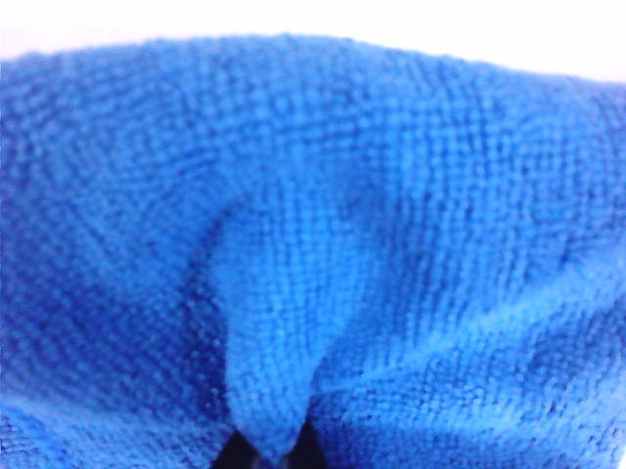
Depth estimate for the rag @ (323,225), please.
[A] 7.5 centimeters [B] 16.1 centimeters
A
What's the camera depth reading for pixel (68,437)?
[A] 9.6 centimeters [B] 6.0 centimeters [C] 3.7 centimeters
A
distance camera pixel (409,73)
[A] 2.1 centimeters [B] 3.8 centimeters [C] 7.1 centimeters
C
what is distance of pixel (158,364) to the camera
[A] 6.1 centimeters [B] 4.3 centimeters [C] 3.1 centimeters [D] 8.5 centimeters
D
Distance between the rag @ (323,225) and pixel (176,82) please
3.2 centimeters
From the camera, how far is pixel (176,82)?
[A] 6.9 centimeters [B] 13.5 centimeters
A
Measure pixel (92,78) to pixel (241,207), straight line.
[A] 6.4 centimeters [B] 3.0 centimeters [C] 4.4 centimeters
B
